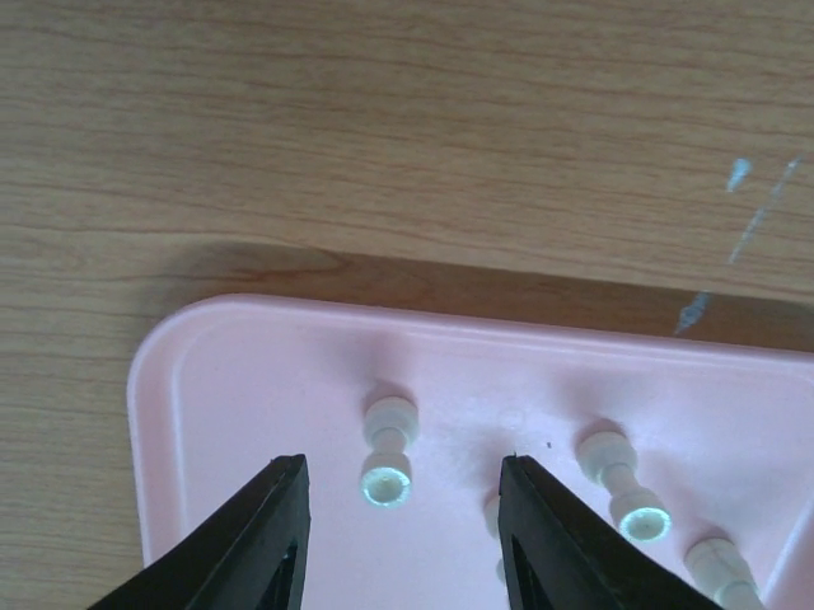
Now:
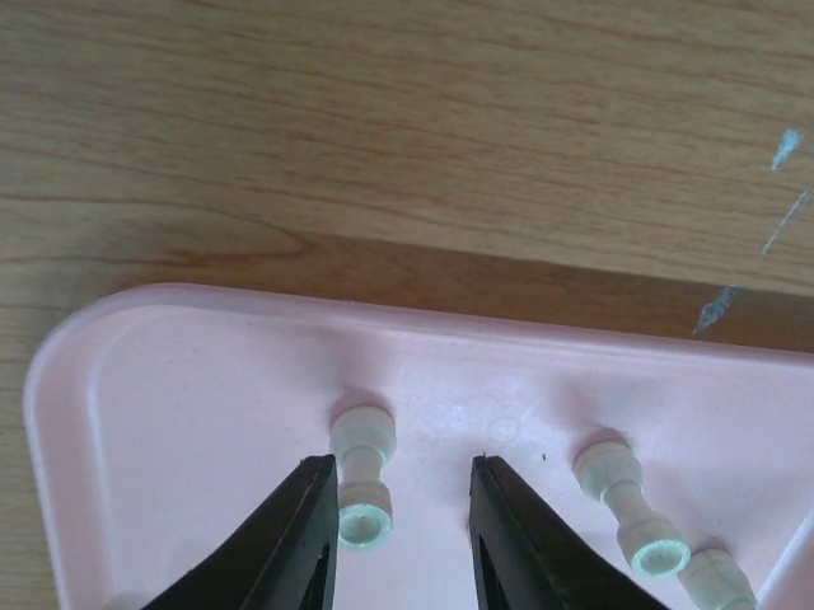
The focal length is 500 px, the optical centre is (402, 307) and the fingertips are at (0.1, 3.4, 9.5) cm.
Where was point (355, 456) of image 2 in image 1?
[383, 435]
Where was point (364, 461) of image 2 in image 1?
[390, 439]
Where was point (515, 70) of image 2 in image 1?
[504, 122]
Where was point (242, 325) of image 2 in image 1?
[293, 328]
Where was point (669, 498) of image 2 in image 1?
[666, 486]
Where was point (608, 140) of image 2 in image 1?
[585, 173]
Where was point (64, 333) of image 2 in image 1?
[156, 336]
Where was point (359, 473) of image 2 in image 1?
[386, 447]
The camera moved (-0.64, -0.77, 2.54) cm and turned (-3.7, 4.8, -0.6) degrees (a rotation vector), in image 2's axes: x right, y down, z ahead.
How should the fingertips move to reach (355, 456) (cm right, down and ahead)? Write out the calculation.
Same point in image 1: (383, 435)
Lens distortion: small
Corrected for the turn = (383, 435) rotated by (3.7, -4.8, 0.6) degrees = (340, 401)
Shift in y = 401 - 456 = -55 px
Pixels from centre = 401 - 307 = 94 px
Depth = (focal length * move down - pixels from centre * move ahead) / shift = (500 * (-0.77) - 94 * 2.54) / (-55) = (-385 - 238.76) / (-55) = -623.76 / (-55) = 11.3 cm
Right of the camera = (x - centre x) * depth / focal length = (355 - 402) * 11.3 / 500 = -1.1 cm
Down from the camera = (y - centre y) * depth / focal length = (456 - 307) * 11.3 / 500 = 3.4 cm
Offset = (right, down, depth) - fingertips = (-1.1, 3.4, 11.3) - (0.1, 3.4, 9.5) = (-1.2, 0.0, 1.8) cm
Between the fingers? no
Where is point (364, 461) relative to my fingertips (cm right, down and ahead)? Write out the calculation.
Same point in image 1: (390, 439)
Lens distortion: small
Corrected for the turn = (390, 439) rotated by (3.7, -4.8, 0.6) degrees = (347, 405)
Shift in y = 405 - 461 = -56 px
Pixels from centre = 405 - 307 = 98 px
Depth = (focal length * move down - pixels from centre * move ahead) / shift = (500 * (-0.77) - 98 * 2.54) / (-56) = (-385 - 248.92) / (-56) = -633.92 / (-56) = 11.3 cm
Right of the camera = (x - centre x) * depth / focal length = (364 - 402) * 11.3 / 500 = -0.9 cm
Down from the camera = (y - centre y) * depth / focal length = (461 - 307) * 11.3 / 500 = 3.5 cm
Offset = (right, down, depth) - fingertips = (-0.9, 3.5, 11.3) - (0.1, 3.4, 9.5) = (-1.0, 0.1, 1.8) cm
Between the fingers? no
